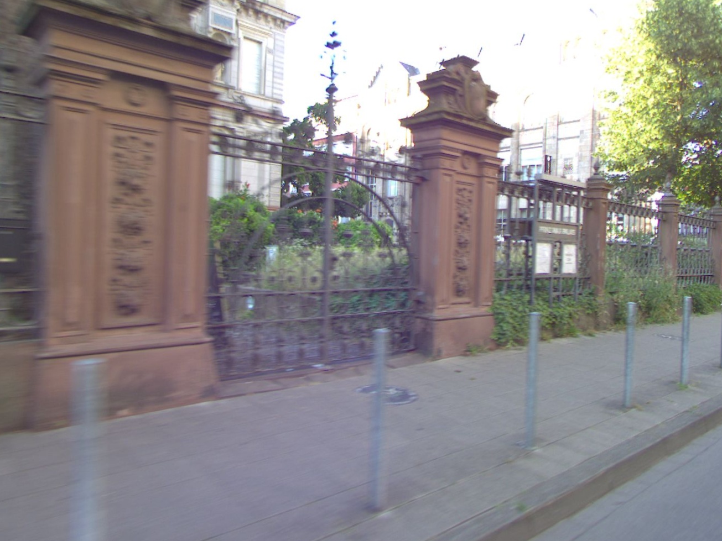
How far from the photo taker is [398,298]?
7.19m

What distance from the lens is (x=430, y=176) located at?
21.8 ft

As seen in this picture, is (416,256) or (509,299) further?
(509,299)

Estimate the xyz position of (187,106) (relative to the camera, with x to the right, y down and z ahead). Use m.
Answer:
(-1.41, -1.28, 4.34)

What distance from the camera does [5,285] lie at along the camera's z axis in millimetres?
3638

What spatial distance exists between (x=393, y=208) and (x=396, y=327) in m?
1.34

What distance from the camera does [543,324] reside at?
8.22 meters

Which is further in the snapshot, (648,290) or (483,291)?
(648,290)

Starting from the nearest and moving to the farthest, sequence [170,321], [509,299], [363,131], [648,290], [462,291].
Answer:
[170,321] < [363,131] < [462,291] < [509,299] < [648,290]

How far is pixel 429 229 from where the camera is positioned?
665cm

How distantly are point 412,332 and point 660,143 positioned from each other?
12.5 m

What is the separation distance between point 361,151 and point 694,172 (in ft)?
54.0

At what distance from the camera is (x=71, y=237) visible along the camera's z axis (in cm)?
378

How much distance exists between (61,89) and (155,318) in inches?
69.5

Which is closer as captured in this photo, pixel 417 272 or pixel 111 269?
pixel 111 269

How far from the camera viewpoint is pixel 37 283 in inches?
151

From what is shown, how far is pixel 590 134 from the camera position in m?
46.8

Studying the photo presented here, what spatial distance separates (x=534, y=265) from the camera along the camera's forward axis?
26.2ft

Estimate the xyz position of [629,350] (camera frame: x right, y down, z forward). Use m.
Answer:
(3.63, 1.03, 7.66)

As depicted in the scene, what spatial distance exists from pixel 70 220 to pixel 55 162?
1.31ft

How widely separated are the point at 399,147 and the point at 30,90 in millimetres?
3797

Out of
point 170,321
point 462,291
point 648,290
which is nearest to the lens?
point 170,321

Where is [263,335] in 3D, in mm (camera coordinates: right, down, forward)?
(-1321, 834, 7379)
